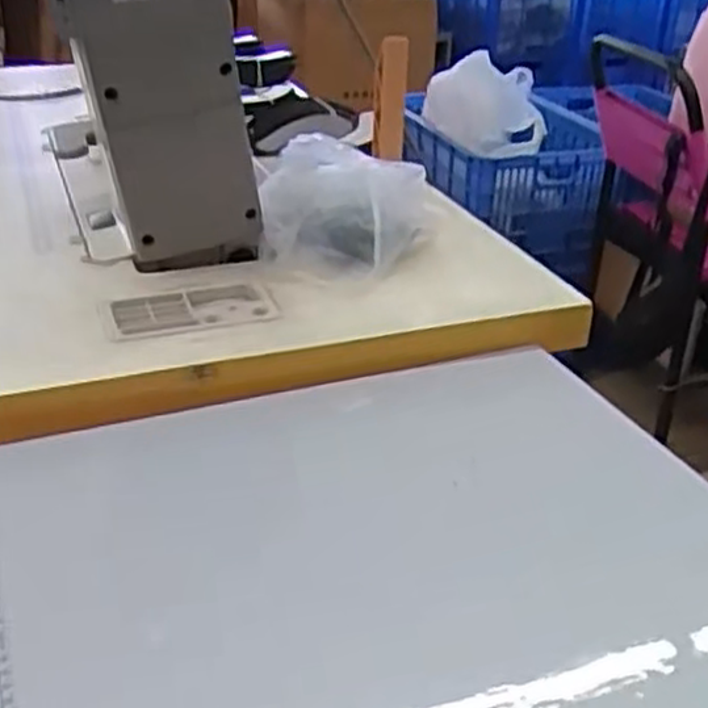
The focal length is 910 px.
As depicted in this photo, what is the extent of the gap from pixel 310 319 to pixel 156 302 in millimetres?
143

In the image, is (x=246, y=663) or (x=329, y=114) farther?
(x=329, y=114)

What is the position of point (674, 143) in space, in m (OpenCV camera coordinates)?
(0.615, -0.403, 1.733)

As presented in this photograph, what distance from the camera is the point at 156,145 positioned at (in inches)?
33.15

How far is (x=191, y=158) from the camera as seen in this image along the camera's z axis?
852mm

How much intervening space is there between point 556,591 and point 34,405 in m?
0.45

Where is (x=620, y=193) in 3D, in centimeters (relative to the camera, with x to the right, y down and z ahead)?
(63.9, -38.4, 216.9)

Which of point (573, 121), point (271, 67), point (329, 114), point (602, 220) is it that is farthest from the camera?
point (573, 121)

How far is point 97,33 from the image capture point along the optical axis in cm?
76.1

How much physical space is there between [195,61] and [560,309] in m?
0.40

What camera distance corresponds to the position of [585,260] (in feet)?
7.40

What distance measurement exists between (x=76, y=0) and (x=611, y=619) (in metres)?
0.66

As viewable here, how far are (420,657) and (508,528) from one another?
136 mm

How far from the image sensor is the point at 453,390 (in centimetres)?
79.2

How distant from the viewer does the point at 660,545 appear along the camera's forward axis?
724 mm

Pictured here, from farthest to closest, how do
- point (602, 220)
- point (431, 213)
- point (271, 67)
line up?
point (602, 220) → point (271, 67) → point (431, 213)

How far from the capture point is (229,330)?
79.8 cm

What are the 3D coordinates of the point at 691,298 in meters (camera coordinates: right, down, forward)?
(0.651, -0.107, 1.750)

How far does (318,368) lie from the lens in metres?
0.79

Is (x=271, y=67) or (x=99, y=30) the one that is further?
(x=271, y=67)

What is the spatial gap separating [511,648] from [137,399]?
37.1 cm

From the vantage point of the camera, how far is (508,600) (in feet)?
2.49

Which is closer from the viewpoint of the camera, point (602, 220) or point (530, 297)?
point (530, 297)
